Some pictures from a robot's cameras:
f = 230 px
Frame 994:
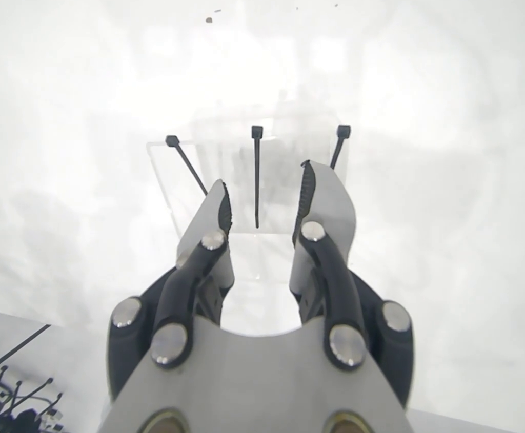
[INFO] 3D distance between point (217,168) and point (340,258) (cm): 10.1
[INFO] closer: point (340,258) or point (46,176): point (340,258)
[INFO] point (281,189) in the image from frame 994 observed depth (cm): 15.0
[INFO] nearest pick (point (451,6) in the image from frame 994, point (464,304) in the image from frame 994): point (451,6) in the image from frame 994
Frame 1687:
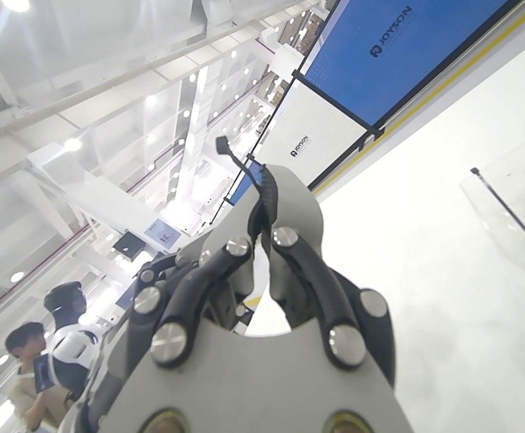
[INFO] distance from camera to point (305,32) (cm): 581.1
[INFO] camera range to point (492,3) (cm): 125.8
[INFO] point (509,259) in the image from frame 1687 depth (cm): 17.5
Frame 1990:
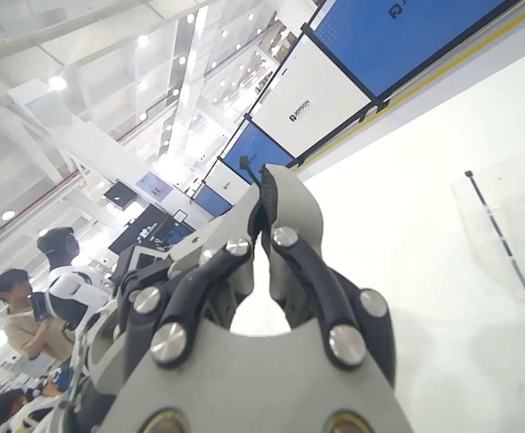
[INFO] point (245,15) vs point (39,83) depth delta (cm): 218.8
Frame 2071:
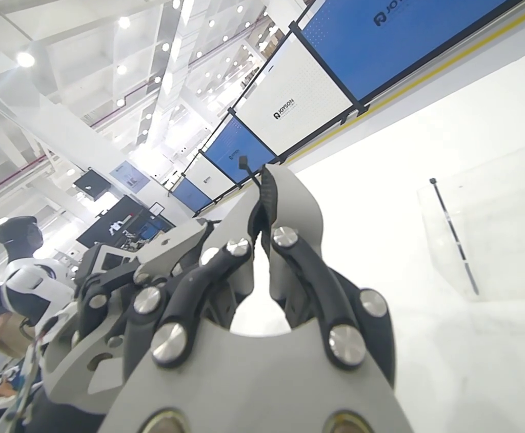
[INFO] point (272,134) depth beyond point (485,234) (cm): 255.6
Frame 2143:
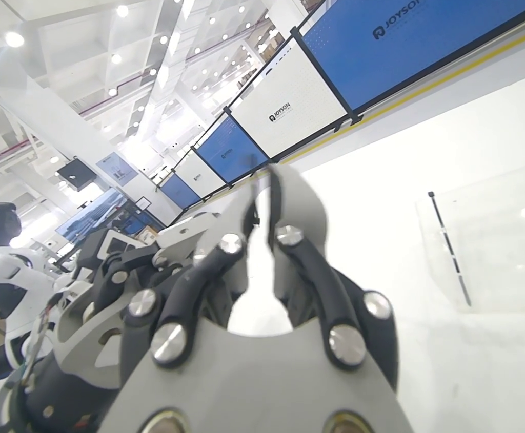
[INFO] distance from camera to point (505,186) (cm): 21.2
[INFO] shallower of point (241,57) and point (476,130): point (476,130)
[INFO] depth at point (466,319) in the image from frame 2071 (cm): 17.1
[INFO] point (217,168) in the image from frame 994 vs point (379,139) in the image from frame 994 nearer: point (379,139) in the image from frame 994
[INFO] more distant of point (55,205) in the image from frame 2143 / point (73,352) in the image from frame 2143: point (55,205) in the image from frame 2143
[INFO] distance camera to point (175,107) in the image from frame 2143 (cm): 567.2
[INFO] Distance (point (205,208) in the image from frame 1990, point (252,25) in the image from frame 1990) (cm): 500.6
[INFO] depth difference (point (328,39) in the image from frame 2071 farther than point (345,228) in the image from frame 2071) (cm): 138.8
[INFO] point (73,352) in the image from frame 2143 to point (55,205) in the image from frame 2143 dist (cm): 569.9
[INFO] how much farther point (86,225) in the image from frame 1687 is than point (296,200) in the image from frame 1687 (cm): 490.5
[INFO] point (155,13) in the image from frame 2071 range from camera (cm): 377.8
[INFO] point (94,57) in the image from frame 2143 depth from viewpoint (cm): 390.3
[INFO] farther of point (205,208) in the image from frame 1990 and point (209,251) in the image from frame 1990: point (205,208) in the image from frame 1990
